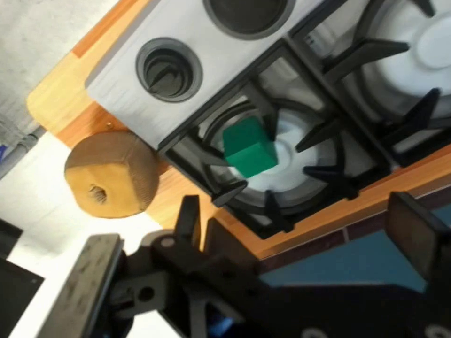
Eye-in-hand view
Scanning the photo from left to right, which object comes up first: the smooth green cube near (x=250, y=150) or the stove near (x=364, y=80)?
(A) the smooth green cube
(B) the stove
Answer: A
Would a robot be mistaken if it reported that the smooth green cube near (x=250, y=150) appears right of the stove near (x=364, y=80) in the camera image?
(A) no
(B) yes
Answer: B
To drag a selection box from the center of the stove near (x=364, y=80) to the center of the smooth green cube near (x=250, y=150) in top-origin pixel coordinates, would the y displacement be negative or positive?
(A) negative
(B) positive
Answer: B
